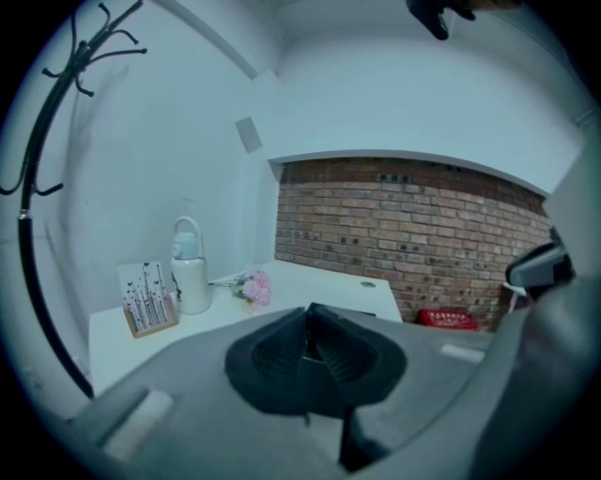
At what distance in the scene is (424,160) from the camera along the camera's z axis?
0.63 metres

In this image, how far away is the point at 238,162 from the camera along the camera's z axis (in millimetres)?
806

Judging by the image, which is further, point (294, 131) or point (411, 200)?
point (294, 131)

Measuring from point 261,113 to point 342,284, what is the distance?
42.48 inches

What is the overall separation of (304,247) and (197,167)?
774mm

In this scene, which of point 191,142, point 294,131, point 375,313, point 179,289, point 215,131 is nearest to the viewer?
point 179,289

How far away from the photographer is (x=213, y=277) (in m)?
0.73

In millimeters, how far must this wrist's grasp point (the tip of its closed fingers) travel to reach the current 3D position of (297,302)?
299

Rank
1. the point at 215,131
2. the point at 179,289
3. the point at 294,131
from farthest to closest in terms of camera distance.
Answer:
the point at 294,131, the point at 215,131, the point at 179,289

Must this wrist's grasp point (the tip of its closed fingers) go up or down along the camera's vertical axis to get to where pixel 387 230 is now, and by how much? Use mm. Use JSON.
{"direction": "up", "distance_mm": 94}

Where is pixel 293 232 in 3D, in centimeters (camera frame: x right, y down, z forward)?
(-8.9, -3.6, 96.0)

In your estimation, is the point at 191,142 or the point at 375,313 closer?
the point at 375,313

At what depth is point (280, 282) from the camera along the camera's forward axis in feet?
1.62

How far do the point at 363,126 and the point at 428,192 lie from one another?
1.718 ft

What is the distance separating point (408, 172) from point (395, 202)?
0.662ft

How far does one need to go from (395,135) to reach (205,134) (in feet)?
3.29

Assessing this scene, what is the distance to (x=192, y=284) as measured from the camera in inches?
9.69

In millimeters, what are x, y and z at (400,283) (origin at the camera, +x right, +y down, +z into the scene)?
(550, 272, 719)

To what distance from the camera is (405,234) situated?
2.318 feet

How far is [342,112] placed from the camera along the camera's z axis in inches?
25.83

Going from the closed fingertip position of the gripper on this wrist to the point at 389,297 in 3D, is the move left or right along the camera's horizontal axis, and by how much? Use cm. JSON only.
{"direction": "right", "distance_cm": 27.4}

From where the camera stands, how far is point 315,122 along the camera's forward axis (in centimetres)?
71.8

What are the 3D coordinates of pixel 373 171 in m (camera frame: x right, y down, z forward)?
(0.399, -0.398, 0.756)

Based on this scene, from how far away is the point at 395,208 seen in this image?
721 millimetres

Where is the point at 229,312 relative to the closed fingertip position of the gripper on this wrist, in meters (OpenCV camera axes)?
(-0.190, 0.126, 0.178)

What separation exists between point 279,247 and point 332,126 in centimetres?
85.5
